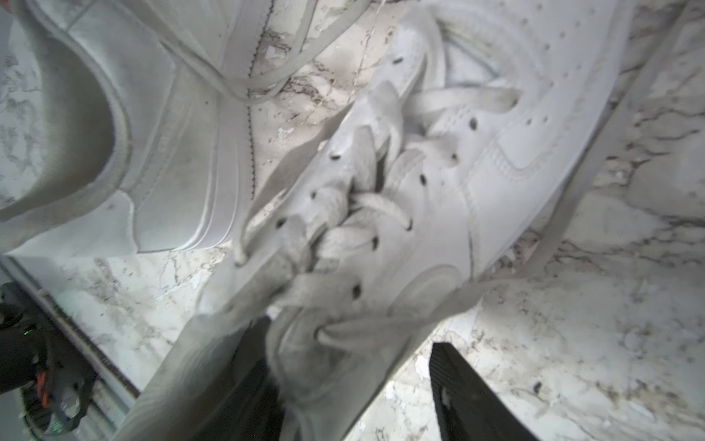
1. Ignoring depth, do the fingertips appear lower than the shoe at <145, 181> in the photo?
yes
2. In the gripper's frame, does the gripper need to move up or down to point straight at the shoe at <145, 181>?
up
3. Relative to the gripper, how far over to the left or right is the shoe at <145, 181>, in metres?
left: 0.106
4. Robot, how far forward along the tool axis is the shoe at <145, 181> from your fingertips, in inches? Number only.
2.2
